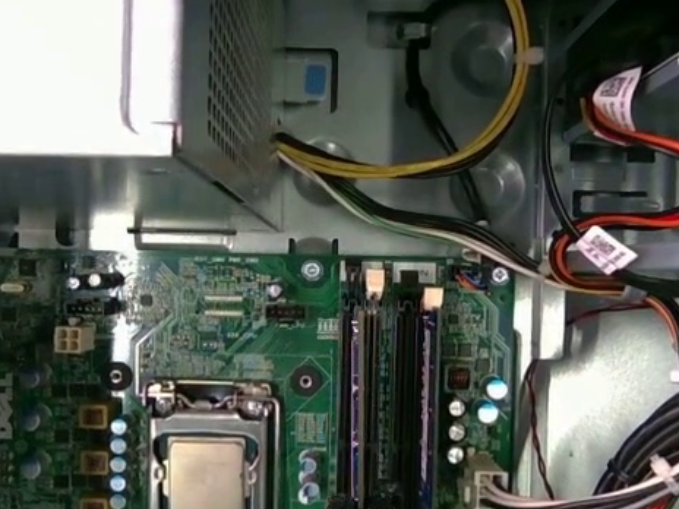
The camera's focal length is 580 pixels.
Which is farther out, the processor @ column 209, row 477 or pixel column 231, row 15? processor @ column 209, row 477
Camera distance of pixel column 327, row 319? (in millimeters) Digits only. 225
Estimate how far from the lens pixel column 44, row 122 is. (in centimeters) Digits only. 9
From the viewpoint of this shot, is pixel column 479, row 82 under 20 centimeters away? no
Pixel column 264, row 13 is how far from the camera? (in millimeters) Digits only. 178
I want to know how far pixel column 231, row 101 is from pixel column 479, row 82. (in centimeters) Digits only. 14
